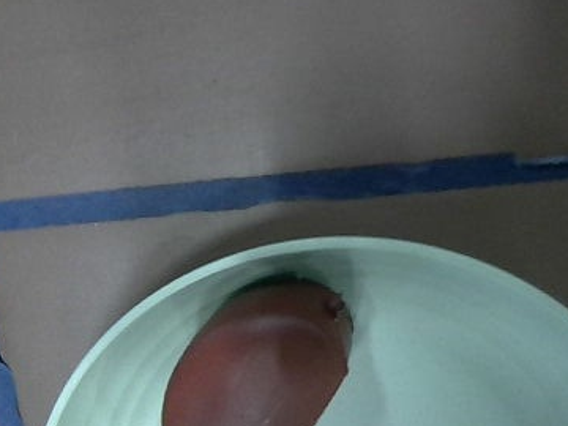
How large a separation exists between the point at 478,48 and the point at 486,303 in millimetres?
75

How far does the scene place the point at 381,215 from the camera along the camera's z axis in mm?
224

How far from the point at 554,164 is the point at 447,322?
0.190 ft

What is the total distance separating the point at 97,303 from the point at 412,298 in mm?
102

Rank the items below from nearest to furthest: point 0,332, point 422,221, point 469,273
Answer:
point 469,273 → point 422,221 → point 0,332

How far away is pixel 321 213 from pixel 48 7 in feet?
0.333

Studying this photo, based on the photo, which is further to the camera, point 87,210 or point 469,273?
point 87,210

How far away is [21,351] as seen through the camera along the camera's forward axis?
0.253 metres

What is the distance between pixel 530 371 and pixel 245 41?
0.132m

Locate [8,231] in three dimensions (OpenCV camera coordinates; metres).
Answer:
(-0.087, 0.006, 0.243)

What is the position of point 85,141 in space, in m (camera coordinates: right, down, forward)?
(-0.060, -0.022, 0.233)

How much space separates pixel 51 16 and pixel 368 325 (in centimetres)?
13.3

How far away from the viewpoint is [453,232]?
22.2cm

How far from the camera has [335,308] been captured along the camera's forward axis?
0.700ft

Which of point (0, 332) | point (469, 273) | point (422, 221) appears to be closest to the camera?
point (469, 273)

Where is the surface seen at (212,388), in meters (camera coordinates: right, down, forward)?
(-0.019, 0.046, 0.195)

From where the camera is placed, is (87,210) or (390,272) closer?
(390,272)

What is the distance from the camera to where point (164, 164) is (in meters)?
0.231

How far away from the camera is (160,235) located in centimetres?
23.6

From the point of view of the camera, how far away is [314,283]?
0.218 m

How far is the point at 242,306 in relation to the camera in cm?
20.6

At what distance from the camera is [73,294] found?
0.804 ft
